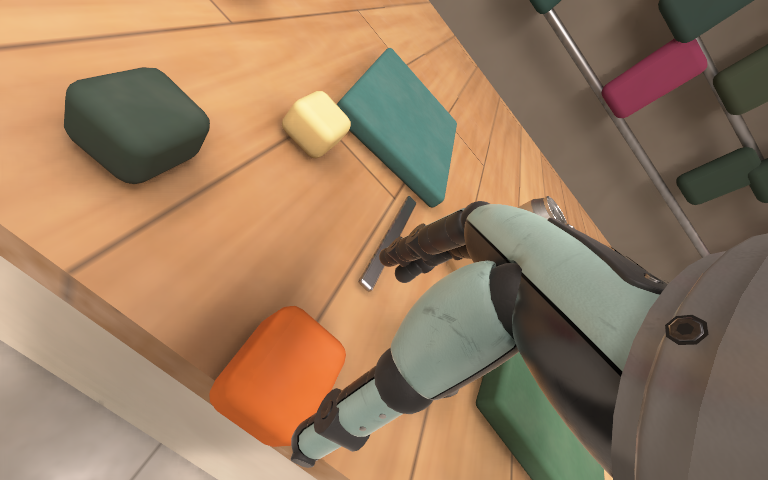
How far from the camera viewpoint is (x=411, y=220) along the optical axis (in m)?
0.438

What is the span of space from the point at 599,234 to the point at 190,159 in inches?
61.04

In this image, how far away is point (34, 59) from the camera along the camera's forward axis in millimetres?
215

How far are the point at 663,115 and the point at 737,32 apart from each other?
39.8 centimetres

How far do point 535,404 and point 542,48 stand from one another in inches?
76.86

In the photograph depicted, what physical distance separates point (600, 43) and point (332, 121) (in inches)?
77.17

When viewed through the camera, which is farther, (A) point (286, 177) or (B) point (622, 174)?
(B) point (622, 174)

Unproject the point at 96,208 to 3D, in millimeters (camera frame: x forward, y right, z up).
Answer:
(202, -181, 20)

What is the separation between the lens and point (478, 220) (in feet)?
0.336

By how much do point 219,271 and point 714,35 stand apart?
2.305m

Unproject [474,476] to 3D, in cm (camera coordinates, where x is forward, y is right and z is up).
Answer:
(31.3, 8.8, -23.1)

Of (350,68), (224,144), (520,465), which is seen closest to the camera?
(224,144)

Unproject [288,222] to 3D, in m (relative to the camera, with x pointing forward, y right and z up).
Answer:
(0.297, -0.089, 0.016)

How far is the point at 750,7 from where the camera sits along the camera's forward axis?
55.48 inches

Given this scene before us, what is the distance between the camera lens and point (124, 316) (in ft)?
0.622

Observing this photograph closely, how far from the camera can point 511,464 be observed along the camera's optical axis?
14.02 inches

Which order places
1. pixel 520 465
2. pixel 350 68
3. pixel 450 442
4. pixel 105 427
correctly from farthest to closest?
pixel 105 427, pixel 350 68, pixel 520 465, pixel 450 442

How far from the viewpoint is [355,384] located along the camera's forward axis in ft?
0.322

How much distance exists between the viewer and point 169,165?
0.228 meters

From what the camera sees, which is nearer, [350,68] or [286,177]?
[286,177]

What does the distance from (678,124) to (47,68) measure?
7.939 feet

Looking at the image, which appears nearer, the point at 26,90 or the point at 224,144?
the point at 26,90

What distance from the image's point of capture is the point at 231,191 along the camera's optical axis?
27.1 cm
